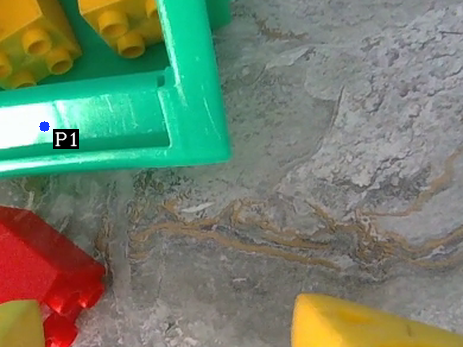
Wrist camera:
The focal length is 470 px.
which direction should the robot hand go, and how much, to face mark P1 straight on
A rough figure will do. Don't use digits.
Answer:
Left three centimetres, then up two centimetres.
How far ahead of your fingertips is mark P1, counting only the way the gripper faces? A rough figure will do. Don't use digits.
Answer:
Five centimetres.
